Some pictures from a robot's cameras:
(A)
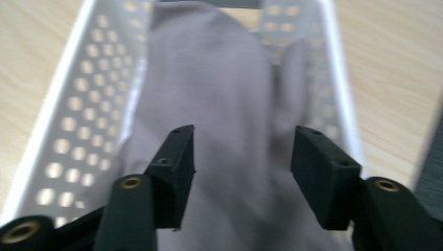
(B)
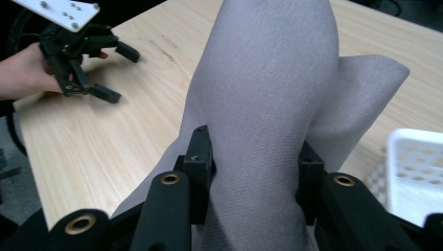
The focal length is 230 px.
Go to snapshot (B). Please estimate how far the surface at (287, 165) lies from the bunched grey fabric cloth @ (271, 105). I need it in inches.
That's roughly 0.8 inches.
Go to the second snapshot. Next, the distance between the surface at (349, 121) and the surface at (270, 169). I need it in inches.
That's roughly 2.0 inches.
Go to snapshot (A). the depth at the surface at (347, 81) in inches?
Its depth is about 8.7 inches.
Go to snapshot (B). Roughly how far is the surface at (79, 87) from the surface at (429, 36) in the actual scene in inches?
I'd say 21.3 inches.
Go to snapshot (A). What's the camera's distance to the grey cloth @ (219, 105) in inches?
Around 8.1 inches.
